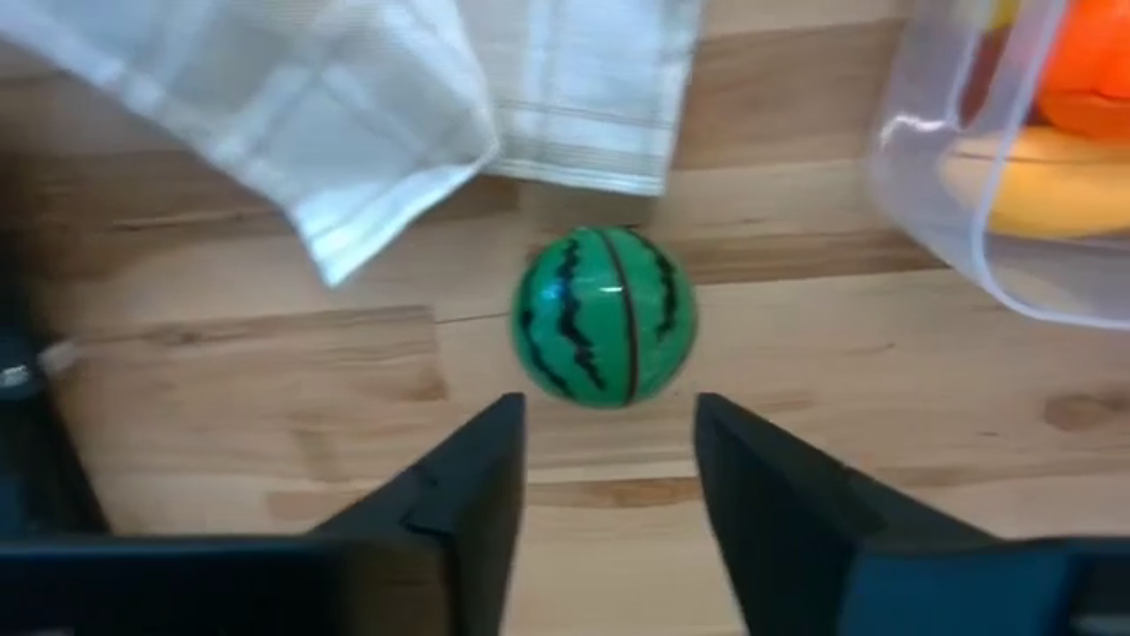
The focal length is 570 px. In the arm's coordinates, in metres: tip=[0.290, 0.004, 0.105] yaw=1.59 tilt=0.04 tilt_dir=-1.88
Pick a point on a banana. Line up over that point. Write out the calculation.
Banana: at (1065, 177)
Spot straight below the gripper: (612, 317)
Error right in the image ~ 0.137 m
Error up in the image ~ 0.038 m
Image right, in the arm's axes = (cos(yaw), sin(yaw)) = (cos(1.59), sin(1.59)) = (-0.019, 1.000)
Image up, in the arm's axes = (-sin(yaw), cos(yaw)) = (-1.000, -0.019)
Move = error right * image right + error up * image up = 0.137 * (-0.019, 1.000) + 0.038 * (-1.000, -0.019) = (-0.041, 0.136) m
Goal = tip + move = (0.290, 0.004) + (-0.041, 0.136) = (0.249, 0.140) m
Length of the move = sqrt((-0.041)**2 + 0.136**2) = 0.142 m
Already lined up (within 0.02 m)? 0.142 >= 0.02, so no
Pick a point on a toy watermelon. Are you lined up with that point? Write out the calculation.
Toy watermelon: at (602, 320)
Spot straight below the gripper: (612, 317)
Error right in the image ~ -0.003 m
Error up in the image ~ -0.001 m
Image right, in the arm's axes = (cos(yaw), sin(yaw)) = (cos(1.59), sin(1.59)) = (-0.019, 1.000)
Image up, in the arm's axes = (-sin(yaw), cos(yaw)) = (-1.000, -0.019)
Move = error right * image right + error up * image up = -0.003 * (-0.019, 1.000) + (-0.001) * (-1.000, -0.019) = (0.001, -0.003) m
Goal = tip + move = (0.290, 0.004) + (0.001, -0.003) = (0.291, 0.001) m
Length of the move = sqrt(0.001**2 + (-0.003)**2) = 0.003 m
Lined up (within 0.02 m)? 0.003 < 0.02, so yes
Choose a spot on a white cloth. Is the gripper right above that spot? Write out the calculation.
White cloth: at (350, 99)
Spot straight below the gripper: (612, 317)
Error right in the image ~ -0.080 m
Error up in the image ~ 0.062 m
Image right, in the arm's axes = (cos(yaw), sin(yaw)) = (cos(1.59), sin(1.59)) = (-0.019, 1.000)
Image up, in the arm's axes = (-sin(yaw), cos(yaw)) = (-1.000, -0.019)
Move = error right * image right + error up * image up = -0.080 * (-0.019, 1.000) + 0.062 * (-1.000, -0.019) = (-0.060, -0.081) m
Goal = tip + move = (0.290, 0.004) + (-0.060, -0.081) = (0.230, -0.077) m
Length of the move = sqrt((-0.060)**2 + (-0.081)**2) = 0.101 m
Lined up (within 0.02 m)? 0.101 >= 0.02, so no
